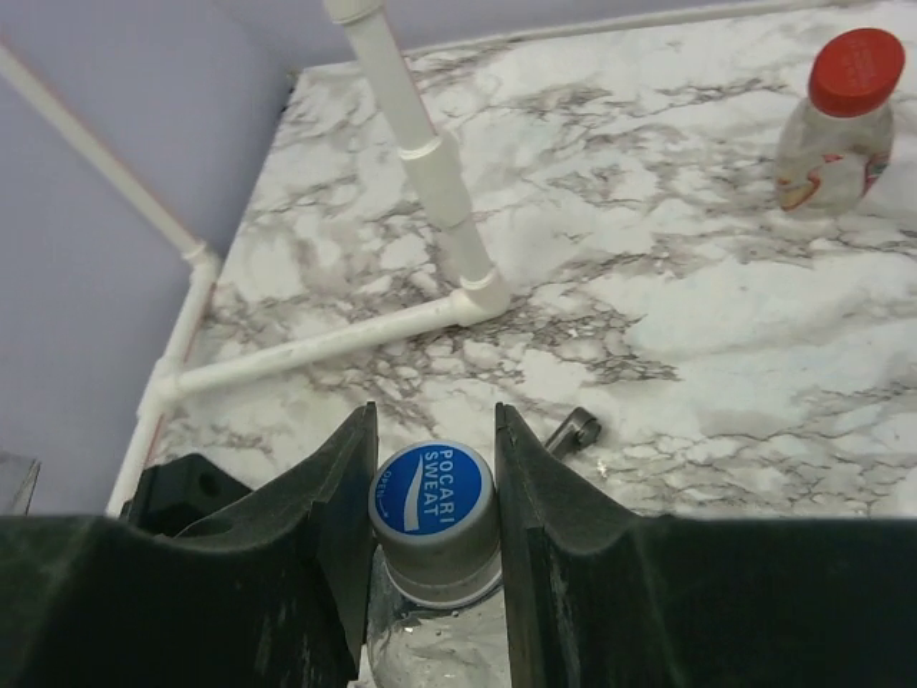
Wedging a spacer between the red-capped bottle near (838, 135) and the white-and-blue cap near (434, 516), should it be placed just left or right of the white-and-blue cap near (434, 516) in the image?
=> right
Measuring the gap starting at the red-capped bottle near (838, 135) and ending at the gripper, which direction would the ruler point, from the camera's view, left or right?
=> left
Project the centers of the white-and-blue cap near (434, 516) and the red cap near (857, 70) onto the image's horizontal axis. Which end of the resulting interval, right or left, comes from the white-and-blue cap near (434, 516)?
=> left
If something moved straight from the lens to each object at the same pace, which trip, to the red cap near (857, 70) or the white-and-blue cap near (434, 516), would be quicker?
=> the white-and-blue cap
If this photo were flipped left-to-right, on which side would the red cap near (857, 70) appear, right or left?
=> left
